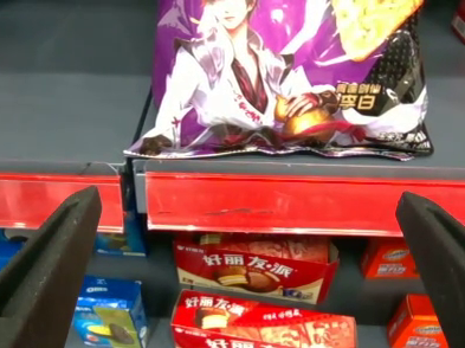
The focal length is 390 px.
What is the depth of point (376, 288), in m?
0.619
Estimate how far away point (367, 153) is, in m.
0.243
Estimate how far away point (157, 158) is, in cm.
24.2
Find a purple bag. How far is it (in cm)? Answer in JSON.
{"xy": [288, 77], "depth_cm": 20.7}
